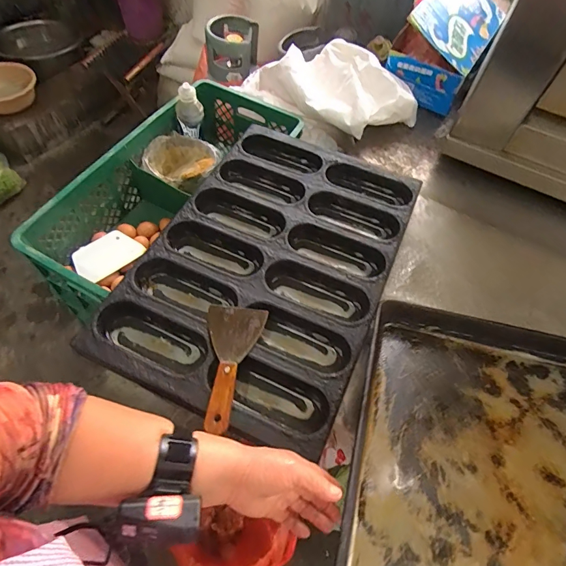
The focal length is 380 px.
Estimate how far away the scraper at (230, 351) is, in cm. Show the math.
Edge pixels: (234, 307), (223, 435)
Actual size ≈ 18.9 cm
Apparent size = √((234 - 223)² + (435 - 307)²) = 128 px
Distance = focal length × actual size / apparent size = 380 × 18.9 / 128 = 56.1 cm
